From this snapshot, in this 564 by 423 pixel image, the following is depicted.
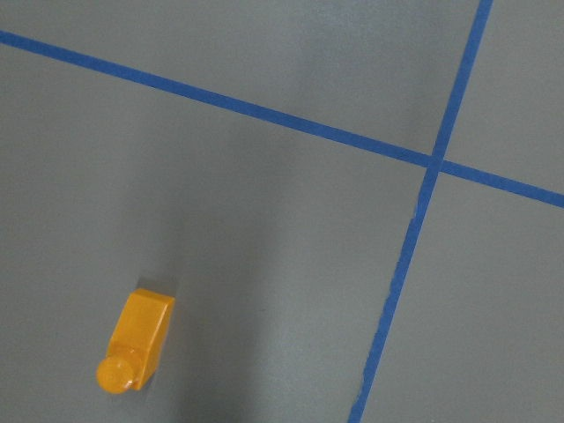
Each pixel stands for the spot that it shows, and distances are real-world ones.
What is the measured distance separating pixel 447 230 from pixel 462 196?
0.03 meters

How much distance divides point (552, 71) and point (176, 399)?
1.323ft

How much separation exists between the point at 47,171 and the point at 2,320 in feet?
0.43

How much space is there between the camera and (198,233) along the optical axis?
33.3 cm

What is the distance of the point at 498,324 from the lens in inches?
13.01

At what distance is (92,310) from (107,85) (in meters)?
0.18

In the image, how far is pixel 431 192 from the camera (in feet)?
1.07

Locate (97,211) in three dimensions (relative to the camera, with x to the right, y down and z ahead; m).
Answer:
(-0.152, 0.001, 0.333)

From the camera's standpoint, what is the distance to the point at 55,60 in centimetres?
32.9

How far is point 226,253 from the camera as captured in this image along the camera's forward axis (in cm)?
33.3

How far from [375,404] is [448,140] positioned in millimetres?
222

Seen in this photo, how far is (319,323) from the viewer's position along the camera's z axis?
333mm

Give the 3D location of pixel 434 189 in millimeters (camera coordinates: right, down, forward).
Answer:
(122, -16, 327)

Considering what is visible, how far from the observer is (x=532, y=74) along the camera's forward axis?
322mm

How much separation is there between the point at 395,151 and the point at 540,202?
124mm

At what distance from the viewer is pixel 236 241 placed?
1.090 feet

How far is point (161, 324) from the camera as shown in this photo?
31.8 centimetres

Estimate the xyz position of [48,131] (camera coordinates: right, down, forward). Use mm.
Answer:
(-191, -64, 331)
